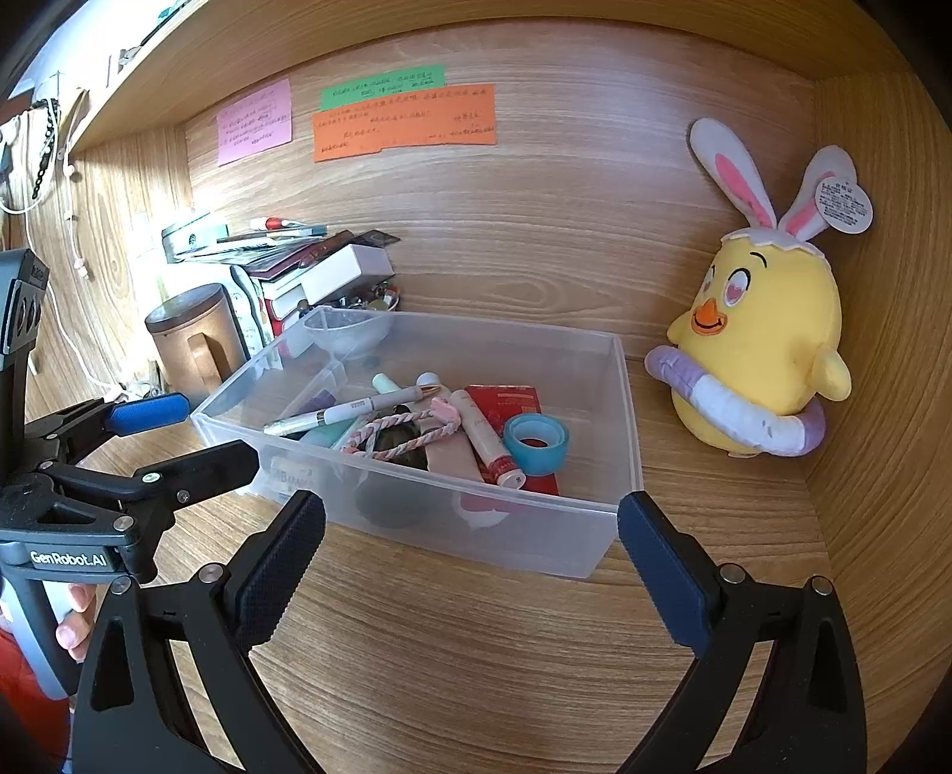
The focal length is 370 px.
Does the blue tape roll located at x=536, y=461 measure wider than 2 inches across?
No.

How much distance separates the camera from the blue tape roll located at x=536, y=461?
7.9 inches.

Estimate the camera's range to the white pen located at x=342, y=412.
9.9 inches.

